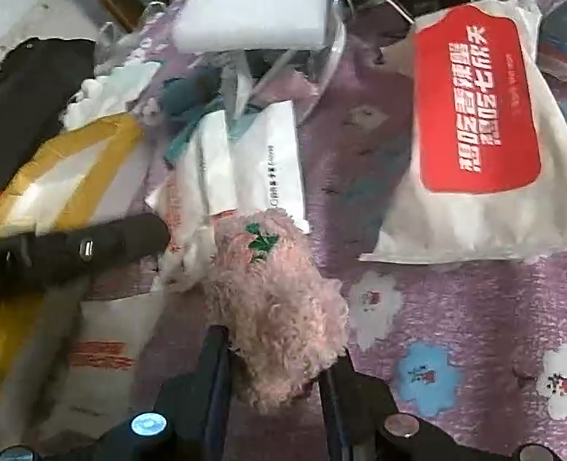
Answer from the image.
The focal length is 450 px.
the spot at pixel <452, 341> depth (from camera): 4.9 inches
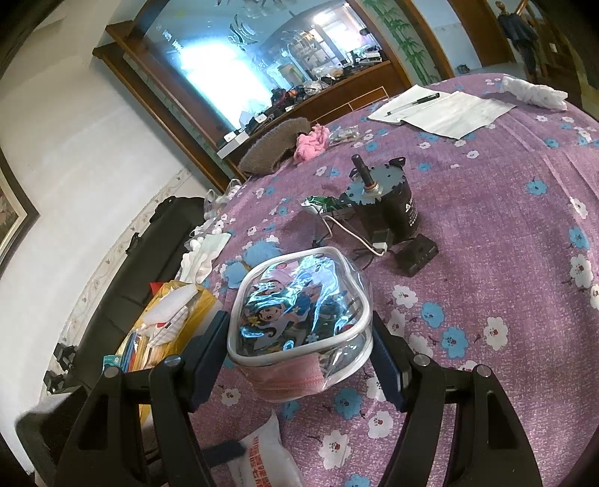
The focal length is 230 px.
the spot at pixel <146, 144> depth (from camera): 54.7 inches
